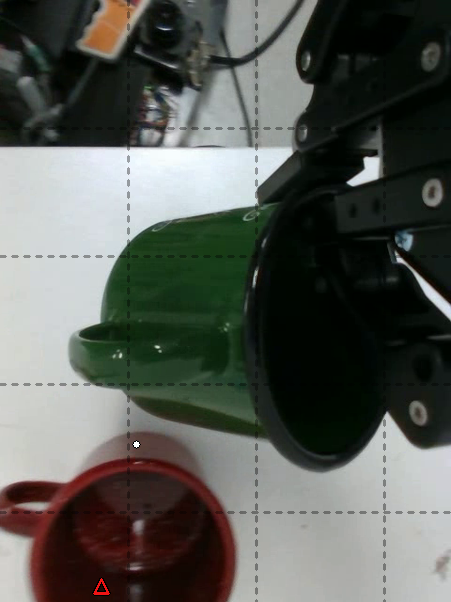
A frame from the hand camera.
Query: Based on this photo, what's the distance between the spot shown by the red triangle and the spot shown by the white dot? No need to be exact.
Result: Approx. 8 cm
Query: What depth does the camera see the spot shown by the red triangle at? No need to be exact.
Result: Approx. 32 cm
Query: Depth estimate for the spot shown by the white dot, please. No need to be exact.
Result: Approx. 31 cm
